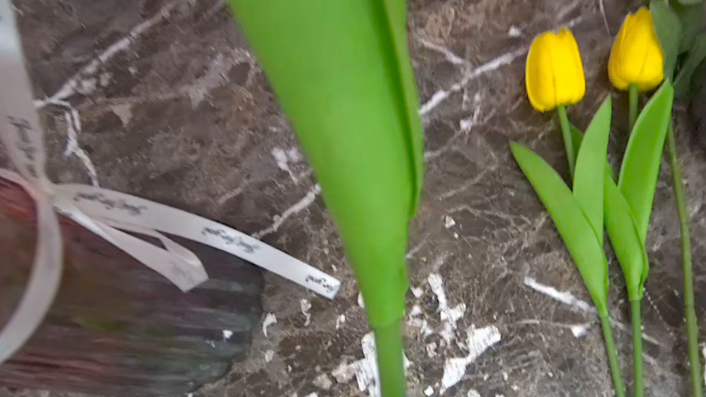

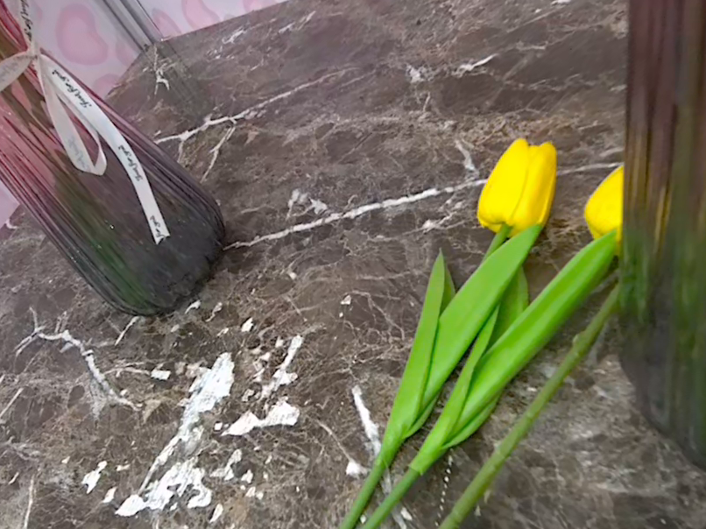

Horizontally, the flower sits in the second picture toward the right.
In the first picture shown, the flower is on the right.
